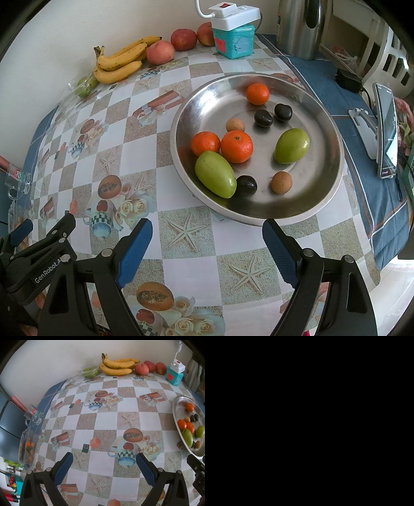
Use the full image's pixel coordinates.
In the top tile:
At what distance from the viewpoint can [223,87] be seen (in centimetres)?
22.6

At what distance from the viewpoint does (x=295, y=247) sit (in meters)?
0.072

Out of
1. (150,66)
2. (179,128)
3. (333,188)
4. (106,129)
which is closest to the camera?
(333,188)

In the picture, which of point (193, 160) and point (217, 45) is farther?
point (217, 45)

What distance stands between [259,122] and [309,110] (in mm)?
94

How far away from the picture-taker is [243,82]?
0.734 feet

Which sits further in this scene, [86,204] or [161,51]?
[161,51]

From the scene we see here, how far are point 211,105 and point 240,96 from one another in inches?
2.09

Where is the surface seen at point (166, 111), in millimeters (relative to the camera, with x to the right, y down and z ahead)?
(-69, -115, 252)

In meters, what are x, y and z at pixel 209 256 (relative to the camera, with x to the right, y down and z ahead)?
(0.004, 0.091, 0.167)

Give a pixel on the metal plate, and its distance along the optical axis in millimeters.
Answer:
(329, 129), 170 millimeters

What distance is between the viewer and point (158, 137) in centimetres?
23.6

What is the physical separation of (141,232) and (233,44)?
371 mm

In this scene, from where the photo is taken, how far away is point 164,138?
23.3 centimetres

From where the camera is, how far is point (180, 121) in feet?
0.667

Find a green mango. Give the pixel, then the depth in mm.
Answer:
(215, 174), 162 mm

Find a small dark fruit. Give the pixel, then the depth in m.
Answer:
(246, 185), 0.170 m

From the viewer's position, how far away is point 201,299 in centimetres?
14.5

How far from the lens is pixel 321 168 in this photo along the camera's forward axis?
6.82 inches

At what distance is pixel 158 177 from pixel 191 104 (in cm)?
11.5
